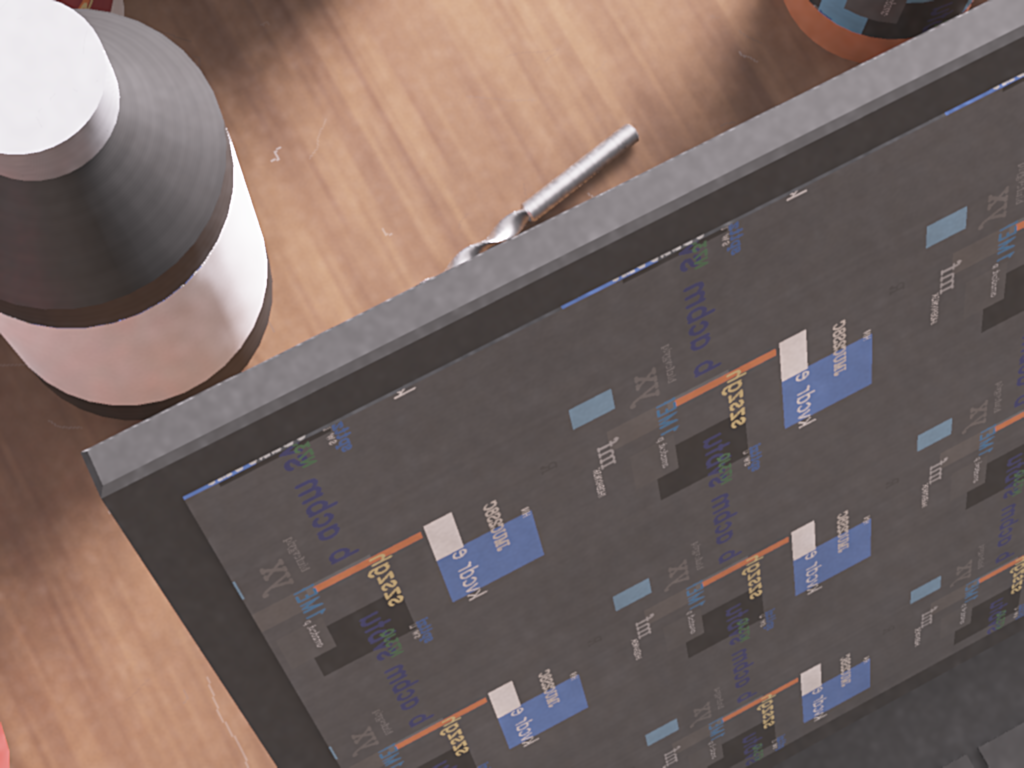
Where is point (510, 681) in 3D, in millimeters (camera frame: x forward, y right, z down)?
(344, 0, 51)

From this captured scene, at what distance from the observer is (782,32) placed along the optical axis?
49.3 cm

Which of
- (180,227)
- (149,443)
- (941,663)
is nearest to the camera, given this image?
(149,443)

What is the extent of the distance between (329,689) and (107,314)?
10.6cm

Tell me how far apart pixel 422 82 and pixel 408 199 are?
3.1 cm

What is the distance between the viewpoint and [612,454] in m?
0.302

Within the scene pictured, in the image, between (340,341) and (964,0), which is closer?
(340,341)

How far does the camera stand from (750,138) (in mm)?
267

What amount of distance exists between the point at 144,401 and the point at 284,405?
0.200m

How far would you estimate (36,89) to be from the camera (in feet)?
1.144

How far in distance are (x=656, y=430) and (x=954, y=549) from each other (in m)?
0.112

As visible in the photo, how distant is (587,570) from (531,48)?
0.200 meters

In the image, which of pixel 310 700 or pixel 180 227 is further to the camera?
pixel 180 227

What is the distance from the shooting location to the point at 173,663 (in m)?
0.450

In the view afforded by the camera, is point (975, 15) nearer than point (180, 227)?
Yes

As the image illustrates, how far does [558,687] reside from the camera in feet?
1.162

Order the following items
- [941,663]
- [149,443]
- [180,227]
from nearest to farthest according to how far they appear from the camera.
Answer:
[149,443] < [180,227] < [941,663]

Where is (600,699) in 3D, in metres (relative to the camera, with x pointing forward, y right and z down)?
(0.366, 0.016, 0.058)

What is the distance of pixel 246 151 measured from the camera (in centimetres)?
48.2

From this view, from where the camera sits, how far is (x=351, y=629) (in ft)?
1.002

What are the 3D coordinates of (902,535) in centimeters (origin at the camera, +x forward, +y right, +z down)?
(37.4, 7.3, 2.9)

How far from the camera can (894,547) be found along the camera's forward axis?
1.235 ft

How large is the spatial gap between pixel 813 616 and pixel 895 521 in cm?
2.8
